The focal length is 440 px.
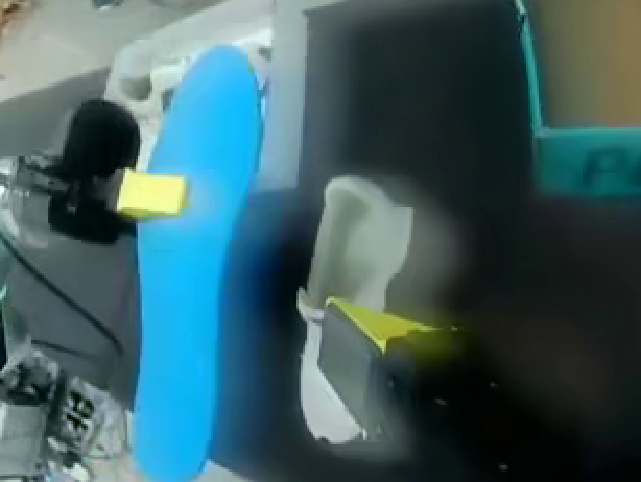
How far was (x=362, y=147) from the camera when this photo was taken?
572 mm

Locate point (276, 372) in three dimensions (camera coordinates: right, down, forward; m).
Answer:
(-0.047, 0.171, 0.559)

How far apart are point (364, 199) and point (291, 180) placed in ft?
0.563

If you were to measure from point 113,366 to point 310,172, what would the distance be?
463 mm

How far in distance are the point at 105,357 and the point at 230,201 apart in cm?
61.8

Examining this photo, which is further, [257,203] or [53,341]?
[53,341]

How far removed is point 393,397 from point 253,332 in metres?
0.520

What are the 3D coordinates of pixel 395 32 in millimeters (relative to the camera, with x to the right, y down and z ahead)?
(123, -282, 576)

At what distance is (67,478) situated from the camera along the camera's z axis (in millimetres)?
1645

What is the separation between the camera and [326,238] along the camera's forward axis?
1.572 ft

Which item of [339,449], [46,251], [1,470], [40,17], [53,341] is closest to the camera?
[339,449]

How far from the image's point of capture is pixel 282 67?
0.570 m

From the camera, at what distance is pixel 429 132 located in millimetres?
532

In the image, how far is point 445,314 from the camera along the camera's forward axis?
19.09 inches

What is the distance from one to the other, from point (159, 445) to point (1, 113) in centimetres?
152.8

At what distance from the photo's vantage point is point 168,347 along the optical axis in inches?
8.83

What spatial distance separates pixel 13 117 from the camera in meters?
1.130

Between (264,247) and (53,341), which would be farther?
(53,341)

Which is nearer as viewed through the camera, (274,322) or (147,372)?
(147,372)

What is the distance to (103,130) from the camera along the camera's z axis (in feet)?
0.976

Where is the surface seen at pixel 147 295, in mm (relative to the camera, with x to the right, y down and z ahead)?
(-97, 33, 240)

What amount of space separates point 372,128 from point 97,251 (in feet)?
1.842

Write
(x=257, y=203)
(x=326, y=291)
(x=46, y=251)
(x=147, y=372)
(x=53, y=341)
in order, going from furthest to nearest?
(x=46, y=251)
(x=53, y=341)
(x=257, y=203)
(x=326, y=291)
(x=147, y=372)
